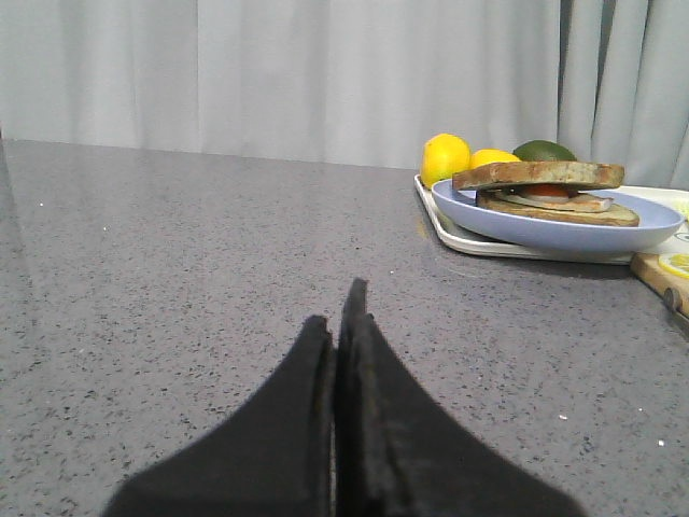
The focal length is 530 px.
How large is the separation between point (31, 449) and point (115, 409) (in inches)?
1.43

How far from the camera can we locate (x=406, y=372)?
94 mm

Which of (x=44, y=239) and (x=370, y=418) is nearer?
(x=370, y=418)

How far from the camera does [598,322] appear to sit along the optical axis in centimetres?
36.0

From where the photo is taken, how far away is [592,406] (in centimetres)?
27.2

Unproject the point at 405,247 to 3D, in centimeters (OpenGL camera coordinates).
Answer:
(5.4, -1.1, -47.2)

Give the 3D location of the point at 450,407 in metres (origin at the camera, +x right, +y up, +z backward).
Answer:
(0.052, -0.086, -0.262)

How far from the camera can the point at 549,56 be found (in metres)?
0.72

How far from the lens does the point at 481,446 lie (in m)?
0.07

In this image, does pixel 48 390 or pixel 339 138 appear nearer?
pixel 48 390

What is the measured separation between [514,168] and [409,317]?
194mm

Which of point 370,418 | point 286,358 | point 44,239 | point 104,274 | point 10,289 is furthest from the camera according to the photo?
point 44,239

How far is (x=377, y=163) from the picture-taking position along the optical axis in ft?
2.59

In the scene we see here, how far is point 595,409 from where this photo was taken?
270 mm

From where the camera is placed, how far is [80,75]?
0.75m

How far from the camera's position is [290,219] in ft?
1.73

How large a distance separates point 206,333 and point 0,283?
6.17 inches

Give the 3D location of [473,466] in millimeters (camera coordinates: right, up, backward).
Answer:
(16, -29, -65)

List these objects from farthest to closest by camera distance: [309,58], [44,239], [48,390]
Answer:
[309,58], [44,239], [48,390]

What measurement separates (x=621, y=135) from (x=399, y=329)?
60.5cm

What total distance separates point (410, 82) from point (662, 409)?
1.862ft

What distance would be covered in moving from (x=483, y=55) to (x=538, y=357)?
1.750 ft

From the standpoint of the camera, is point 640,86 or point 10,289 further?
point 640,86
